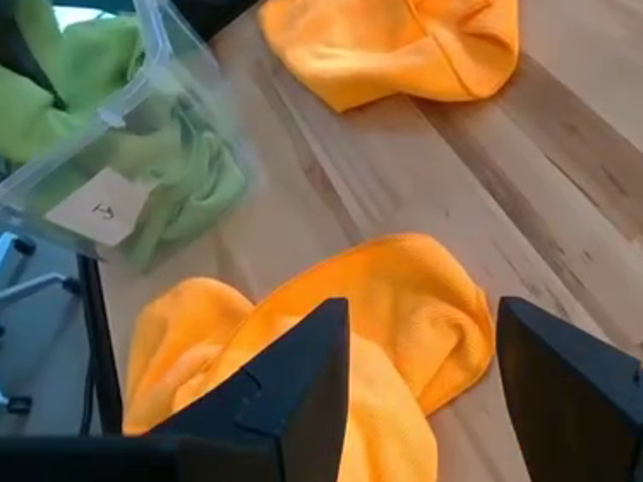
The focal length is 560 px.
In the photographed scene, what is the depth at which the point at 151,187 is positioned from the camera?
42.9 centimetres

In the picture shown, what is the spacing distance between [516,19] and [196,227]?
0.999ft

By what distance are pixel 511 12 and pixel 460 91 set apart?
82 millimetres

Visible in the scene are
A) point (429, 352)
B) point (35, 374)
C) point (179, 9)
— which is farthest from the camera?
point (35, 374)

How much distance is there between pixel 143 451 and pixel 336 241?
0.38 meters

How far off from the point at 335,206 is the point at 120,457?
391mm

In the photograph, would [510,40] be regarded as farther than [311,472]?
Yes

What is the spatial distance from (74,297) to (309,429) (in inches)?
78.14

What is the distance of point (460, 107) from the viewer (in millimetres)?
406

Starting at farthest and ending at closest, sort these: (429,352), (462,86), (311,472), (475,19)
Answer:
(475,19)
(462,86)
(429,352)
(311,472)

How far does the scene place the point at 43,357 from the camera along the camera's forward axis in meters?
1.83

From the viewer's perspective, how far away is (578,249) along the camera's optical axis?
31.7cm

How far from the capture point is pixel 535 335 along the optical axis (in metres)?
0.08

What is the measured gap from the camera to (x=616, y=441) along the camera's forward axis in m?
0.06

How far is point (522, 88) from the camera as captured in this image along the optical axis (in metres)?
0.39

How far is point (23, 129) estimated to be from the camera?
0.39 meters

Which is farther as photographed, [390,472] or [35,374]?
[35,374]

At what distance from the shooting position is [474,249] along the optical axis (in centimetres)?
35.2

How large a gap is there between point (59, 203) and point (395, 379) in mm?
258

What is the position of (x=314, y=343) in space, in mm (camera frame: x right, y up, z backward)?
(-1, -15, -83)

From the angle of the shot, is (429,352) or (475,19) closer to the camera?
(429,352)

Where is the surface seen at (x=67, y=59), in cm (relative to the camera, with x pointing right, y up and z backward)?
(-17.6, 12.8, -40.5)

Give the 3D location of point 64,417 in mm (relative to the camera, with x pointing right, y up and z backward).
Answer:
(-726, -502, -1676)
